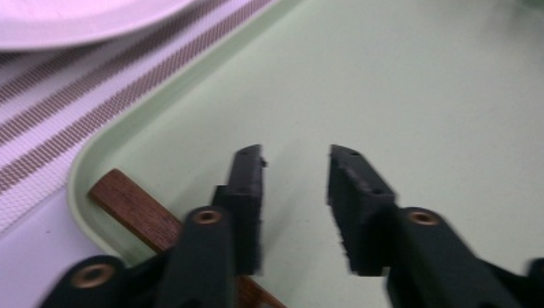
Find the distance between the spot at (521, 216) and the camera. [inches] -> The spot at (521, 216) sits about 6.4in away.
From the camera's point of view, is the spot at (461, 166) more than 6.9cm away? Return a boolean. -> True
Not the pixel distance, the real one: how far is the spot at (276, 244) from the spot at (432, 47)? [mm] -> roughly 195mm
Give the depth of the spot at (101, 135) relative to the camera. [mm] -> About 134mm.
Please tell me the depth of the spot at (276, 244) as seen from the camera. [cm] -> About 13.3cm from the camera.
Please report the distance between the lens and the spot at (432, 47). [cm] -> About 22.4cm.
